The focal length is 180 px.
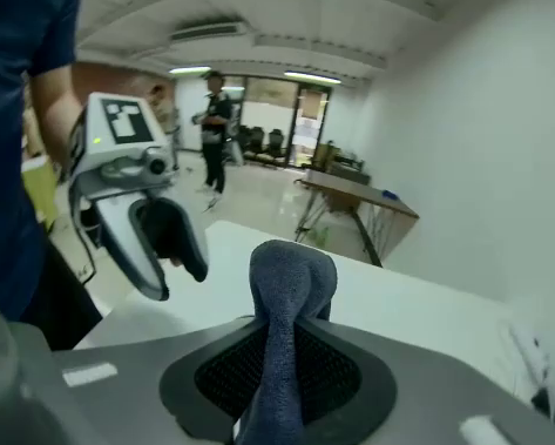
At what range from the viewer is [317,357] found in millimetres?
75

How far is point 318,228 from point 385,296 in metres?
1.753

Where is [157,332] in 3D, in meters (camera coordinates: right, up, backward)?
(-0.179, -0.160, -0.208)

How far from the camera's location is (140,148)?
145 mm

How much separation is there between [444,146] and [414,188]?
16.25 inches

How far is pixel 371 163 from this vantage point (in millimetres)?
2301

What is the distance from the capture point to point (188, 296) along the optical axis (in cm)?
27.7

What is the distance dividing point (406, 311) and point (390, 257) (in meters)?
1.263

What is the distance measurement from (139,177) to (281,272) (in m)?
0.163

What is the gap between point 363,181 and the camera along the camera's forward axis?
2358 millimetres

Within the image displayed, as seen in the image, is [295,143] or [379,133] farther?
[295,143]

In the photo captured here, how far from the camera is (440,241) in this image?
0.841 m

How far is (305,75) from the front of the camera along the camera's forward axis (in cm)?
298.9

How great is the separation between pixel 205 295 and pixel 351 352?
11.27 inches

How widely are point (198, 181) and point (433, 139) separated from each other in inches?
122.71

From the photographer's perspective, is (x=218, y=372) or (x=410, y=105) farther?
(x=410, y=105)

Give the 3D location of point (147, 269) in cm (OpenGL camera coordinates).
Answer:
(-10.5, -3.7, -12.3)

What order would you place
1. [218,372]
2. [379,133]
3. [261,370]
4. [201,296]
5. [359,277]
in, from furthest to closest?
[379,133], [359,277], [201,296], [261,370], [218,372]

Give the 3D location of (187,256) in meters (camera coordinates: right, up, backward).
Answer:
(-0.097, -0.036, -0.177)

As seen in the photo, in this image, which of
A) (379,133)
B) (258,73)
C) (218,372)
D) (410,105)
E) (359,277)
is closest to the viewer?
(218,372)

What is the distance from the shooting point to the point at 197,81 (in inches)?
142.02

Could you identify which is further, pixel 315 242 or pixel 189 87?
pixel 189 87

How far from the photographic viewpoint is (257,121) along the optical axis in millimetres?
4178
